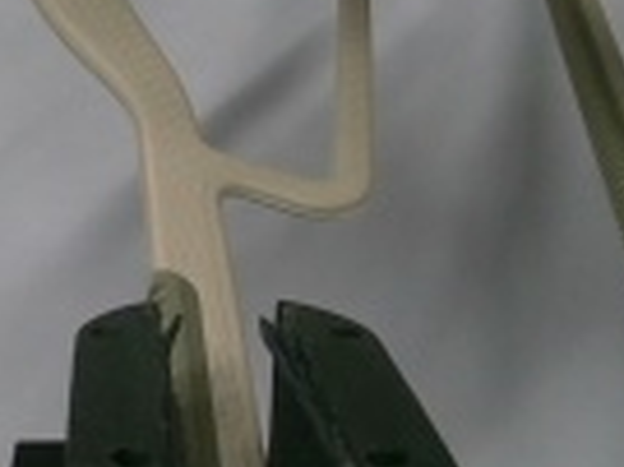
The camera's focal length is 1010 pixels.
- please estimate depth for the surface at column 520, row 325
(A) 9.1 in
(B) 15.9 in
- (A)
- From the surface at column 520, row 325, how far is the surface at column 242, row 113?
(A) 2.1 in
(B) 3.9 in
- (B)
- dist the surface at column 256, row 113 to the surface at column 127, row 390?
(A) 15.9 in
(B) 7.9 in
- (B)
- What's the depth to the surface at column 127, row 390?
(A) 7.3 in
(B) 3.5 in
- (B)
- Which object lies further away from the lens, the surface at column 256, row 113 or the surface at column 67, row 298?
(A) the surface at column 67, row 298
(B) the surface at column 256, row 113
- (B)
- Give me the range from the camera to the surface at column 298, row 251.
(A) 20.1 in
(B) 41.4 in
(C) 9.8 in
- (C)
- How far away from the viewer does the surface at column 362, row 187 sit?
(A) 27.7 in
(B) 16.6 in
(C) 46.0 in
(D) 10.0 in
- (D)
